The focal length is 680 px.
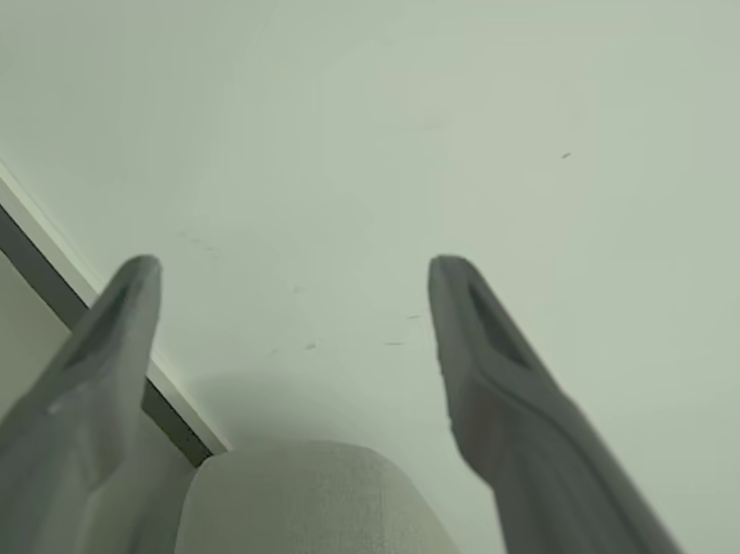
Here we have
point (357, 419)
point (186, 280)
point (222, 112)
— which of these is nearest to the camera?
point (222, 112)

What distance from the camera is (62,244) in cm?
66.2

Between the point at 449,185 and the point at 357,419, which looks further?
the point at 357,419

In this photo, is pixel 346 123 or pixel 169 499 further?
pixel 169 499

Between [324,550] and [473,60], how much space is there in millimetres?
487

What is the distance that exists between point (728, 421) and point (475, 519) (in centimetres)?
35.0

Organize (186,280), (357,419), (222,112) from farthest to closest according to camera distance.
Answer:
(357,419) > (186,280) > (222,112)

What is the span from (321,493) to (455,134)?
0.401m

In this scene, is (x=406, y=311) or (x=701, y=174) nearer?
(x=701, y=174)

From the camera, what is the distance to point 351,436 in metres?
0.858

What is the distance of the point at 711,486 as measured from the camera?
0.962 m

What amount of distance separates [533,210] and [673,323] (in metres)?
0.224

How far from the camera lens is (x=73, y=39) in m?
0.544

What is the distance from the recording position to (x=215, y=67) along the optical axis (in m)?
0.572

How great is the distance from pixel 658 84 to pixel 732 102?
60 mm

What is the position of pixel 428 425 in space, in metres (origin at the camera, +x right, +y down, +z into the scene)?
(0.074, 0.186, 0.860)

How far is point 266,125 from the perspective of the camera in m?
0.610

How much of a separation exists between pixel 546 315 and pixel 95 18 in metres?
0.547

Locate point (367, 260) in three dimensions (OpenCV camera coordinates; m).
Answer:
(-0.002, -0.016, 0.709)

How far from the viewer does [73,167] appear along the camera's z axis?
2.013 feet

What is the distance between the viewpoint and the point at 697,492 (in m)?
0.967

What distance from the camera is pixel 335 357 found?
0.785 m

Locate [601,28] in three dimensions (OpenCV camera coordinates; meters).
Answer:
(0.197, -0.211, 0.586)
